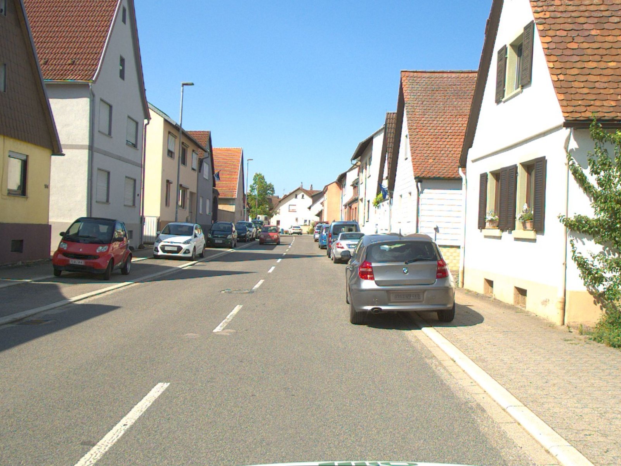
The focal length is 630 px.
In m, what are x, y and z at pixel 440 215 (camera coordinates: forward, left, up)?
(22.91, -4.78, 0.62)

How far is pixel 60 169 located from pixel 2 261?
755cm

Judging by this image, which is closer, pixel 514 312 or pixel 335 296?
pixel 514 312

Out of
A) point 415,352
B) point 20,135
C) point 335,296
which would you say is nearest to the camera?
point 415,352

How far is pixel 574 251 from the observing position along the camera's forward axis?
32.4ft

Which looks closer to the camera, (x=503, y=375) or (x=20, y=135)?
(x=503, y=375)

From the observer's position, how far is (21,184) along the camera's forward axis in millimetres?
19744

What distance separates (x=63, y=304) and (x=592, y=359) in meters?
9.44

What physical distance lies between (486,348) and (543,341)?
1.17m

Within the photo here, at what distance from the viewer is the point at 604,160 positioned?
9.08 metres

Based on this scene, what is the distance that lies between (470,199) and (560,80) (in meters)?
6.00

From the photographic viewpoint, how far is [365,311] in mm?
10001

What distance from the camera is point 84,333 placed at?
30.3 feet

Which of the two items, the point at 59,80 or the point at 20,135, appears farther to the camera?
the point at 59,80

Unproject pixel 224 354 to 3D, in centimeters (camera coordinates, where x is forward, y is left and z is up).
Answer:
(769, 105, -141)

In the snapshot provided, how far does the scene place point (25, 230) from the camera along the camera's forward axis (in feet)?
64.1

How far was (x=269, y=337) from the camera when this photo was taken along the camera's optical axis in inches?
355

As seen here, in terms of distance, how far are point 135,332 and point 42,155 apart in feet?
44.3

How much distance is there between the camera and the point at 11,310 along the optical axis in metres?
11.1

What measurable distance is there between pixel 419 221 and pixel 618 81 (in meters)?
13.3

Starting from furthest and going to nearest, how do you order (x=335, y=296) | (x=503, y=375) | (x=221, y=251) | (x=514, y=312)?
(x=221, y=251) > (x=335, y=296) > (x=514, y=312) > (x=503, y=375)

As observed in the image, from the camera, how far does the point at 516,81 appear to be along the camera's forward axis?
13.5 metres

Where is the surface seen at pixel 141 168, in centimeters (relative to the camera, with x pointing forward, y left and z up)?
(3259, 871, 316)
